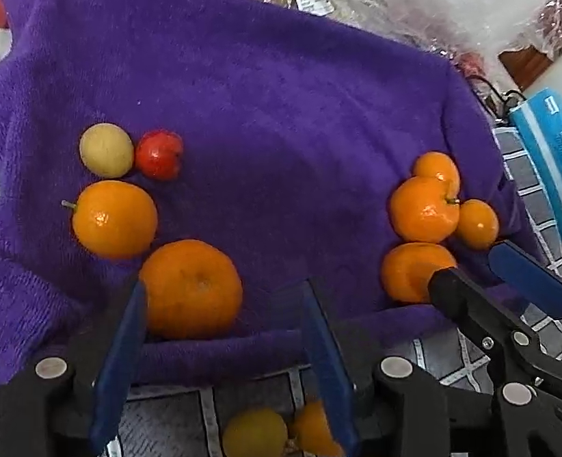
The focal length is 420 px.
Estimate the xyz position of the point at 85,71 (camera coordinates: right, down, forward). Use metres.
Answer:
(-0.097, -0.078, 0.184)

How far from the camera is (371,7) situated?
283 millimetres

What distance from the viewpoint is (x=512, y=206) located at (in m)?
0.282

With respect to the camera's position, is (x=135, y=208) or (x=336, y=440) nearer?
(x=336, y=440)

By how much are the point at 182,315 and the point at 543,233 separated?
350 mm

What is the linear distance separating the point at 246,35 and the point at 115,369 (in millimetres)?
228

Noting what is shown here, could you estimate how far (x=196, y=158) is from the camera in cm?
20.6

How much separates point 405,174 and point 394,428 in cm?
22.7

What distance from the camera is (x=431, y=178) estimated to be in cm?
23.8

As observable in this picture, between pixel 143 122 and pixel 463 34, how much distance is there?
0.950ft

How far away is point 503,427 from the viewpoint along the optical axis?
0.217 feet

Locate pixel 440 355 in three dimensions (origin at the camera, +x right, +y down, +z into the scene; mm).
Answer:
(98, 78, 236)

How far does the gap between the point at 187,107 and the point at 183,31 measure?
5.3cm

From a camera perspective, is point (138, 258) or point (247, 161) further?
point (247, 161)

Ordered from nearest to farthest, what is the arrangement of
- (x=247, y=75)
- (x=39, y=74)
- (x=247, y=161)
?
(x=39, y=74) < (x=247, y=161) < (x=247, y=75)

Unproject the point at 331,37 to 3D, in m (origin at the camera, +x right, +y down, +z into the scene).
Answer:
(0.039, -0.134, 0.276)

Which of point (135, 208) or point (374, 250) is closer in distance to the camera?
point (135, 208)

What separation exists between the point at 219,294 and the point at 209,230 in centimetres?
4.8

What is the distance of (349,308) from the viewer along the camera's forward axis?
21.2cm

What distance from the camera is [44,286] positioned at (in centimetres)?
11.6

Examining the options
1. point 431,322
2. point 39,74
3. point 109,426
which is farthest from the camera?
point 431,322

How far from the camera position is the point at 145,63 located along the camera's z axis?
21.3 centimetres

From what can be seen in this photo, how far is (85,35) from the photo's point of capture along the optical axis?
18.6 cm
